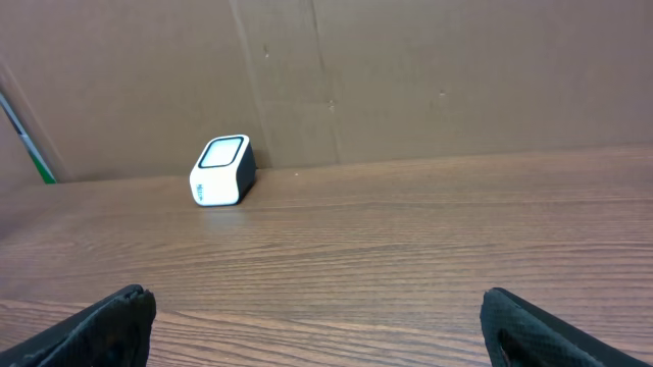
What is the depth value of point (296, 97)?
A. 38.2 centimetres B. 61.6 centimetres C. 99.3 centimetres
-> B
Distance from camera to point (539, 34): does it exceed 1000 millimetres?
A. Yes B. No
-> B
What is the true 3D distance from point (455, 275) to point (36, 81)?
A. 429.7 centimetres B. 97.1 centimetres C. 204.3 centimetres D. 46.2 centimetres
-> B
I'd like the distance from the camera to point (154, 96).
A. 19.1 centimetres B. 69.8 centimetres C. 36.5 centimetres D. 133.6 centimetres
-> B
